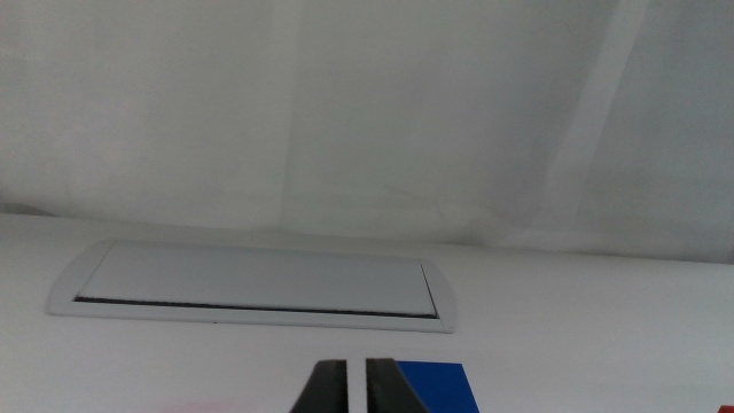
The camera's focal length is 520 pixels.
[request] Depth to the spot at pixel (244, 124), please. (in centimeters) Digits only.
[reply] 49
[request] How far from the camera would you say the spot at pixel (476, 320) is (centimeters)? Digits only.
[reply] 44
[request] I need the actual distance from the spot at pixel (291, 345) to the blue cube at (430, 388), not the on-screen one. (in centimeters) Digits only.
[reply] 13
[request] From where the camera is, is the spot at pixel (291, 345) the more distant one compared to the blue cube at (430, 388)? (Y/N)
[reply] Y
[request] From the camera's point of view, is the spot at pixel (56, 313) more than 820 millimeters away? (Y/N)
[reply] N
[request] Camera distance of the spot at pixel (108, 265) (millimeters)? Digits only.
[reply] 453
